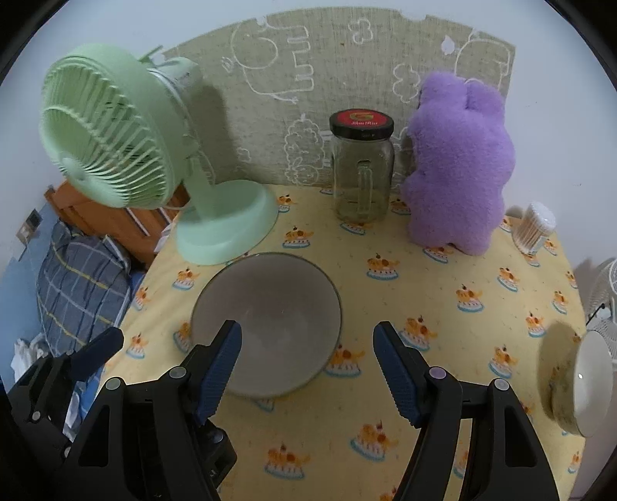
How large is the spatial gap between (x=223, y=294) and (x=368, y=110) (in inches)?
9.98

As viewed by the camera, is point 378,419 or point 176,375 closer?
point 176,375

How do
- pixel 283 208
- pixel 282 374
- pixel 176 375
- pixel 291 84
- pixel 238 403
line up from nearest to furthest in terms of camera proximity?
pixel 176 375 → pixel 282 374 → pixel 238 403 → pixel 291 84 → pixel 283 208

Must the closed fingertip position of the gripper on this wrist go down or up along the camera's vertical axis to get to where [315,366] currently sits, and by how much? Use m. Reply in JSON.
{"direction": "down", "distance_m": 0.033}

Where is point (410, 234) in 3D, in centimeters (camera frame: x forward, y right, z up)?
(28.2, 13.2, 3.8)

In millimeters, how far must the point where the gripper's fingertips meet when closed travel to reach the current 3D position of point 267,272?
93

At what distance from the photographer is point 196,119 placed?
304mm

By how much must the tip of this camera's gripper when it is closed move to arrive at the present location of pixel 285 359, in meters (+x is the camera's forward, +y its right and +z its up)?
(0.033, -0.016, -0.033)

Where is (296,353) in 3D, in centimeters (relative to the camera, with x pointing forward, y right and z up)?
(16.4, -0.7, -6.5)

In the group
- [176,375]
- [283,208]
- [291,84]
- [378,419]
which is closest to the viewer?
[176,375]

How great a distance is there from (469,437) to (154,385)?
256 mm

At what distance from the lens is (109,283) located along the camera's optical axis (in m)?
0.590

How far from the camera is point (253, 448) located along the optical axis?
168mm

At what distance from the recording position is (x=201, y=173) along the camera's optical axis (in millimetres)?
269

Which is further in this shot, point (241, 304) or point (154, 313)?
point (154, 313)

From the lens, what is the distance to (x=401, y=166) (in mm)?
305

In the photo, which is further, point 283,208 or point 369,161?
point 283,208

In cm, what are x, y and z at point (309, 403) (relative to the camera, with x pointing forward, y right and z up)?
(19.2, 0.2, -12.8)

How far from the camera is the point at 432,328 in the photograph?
216 mm

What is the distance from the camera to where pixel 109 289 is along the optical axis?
1.911ft

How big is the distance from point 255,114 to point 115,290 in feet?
2.321

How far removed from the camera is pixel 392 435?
0.162 m

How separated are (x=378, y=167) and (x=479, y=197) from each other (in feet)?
0.383

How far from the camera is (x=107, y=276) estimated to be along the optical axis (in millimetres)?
596

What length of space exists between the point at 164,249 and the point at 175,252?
1.11 inches

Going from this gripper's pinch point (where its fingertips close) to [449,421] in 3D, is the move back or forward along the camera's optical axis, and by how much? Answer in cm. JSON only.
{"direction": "back", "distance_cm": 8.4}

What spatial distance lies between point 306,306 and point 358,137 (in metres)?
0.167
